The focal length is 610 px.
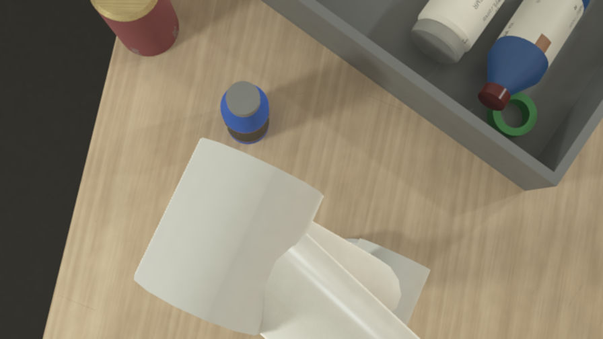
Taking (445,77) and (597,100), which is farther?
(445,77)

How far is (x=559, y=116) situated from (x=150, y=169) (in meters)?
0.46

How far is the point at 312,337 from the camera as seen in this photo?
0.26m

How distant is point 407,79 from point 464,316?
264 millimetres

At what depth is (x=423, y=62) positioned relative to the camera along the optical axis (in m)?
0.68

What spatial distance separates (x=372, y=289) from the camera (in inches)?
15.42

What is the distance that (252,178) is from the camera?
244 mm

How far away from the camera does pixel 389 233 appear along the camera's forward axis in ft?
2.18

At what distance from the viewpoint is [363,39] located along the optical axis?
0.61 meters

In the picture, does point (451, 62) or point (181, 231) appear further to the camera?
point (451, 62)

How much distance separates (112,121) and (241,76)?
0.15m

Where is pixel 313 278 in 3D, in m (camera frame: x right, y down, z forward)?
(0.005, 0.046, 0.256)

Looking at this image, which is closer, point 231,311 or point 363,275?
point 231,311

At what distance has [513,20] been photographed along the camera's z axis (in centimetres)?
64.2

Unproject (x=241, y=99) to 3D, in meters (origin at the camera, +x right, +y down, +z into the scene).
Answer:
(-0.052, -0.062, 0.537)

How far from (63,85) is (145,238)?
3.517ft

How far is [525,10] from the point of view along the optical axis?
638 millimetres
